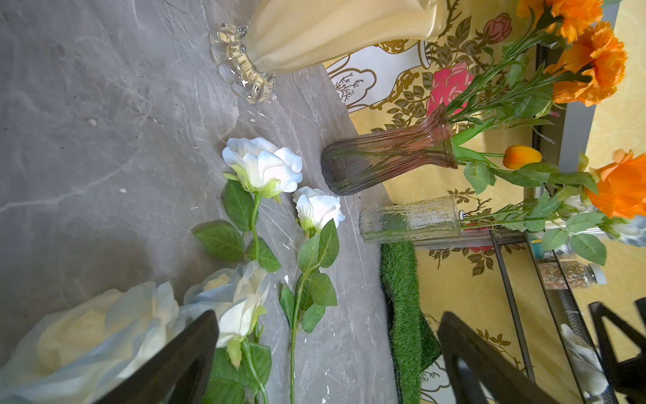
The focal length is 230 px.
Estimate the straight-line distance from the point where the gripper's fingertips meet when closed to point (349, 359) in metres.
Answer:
0.366

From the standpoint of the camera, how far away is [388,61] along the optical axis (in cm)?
51.5

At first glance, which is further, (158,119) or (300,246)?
(300,246)

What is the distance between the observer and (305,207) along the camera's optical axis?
0.321 meters

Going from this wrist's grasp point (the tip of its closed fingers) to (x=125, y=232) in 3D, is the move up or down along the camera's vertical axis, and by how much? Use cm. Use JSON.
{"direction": "up", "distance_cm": 2.5}

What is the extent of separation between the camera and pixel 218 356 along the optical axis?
186 mm

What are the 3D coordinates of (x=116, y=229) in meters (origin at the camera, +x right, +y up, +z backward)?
(-0.154, -0.023, -0.166)

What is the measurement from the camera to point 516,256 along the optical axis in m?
0.746

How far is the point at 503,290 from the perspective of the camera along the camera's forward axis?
72.0 cm

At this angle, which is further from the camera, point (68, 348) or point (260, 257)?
point (260, 257)

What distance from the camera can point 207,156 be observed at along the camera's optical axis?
23.7cm

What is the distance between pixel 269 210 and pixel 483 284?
0.805m

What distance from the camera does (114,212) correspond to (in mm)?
167

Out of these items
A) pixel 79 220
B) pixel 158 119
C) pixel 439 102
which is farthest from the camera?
pixel 439 102

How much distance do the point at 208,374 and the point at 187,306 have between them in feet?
0.326

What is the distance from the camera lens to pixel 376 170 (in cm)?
39.3

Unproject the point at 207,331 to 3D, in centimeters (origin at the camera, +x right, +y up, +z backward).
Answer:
(-4.6, -5.0, -8.9)

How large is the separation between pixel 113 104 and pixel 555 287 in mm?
912

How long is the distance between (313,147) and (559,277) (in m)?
0.710

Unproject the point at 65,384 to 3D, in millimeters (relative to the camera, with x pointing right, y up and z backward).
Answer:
(-115, -78, -100)

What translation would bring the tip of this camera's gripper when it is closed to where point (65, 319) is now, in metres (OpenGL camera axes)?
(-0.140, -0.012, -0.026)

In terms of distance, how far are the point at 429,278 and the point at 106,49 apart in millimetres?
981

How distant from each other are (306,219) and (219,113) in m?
0.166

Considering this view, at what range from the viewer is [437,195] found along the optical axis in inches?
30.39

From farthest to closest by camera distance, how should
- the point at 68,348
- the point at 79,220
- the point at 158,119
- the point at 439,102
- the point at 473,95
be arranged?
1. the point at 439,102
2. the point at 473,95
3. the point at 158,119
4. the point at 79,220
5. the point at 68,348

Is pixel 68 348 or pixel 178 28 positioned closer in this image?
pixel 68 348

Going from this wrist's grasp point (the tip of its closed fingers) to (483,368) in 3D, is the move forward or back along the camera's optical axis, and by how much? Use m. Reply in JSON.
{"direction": "back", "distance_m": 0.027}
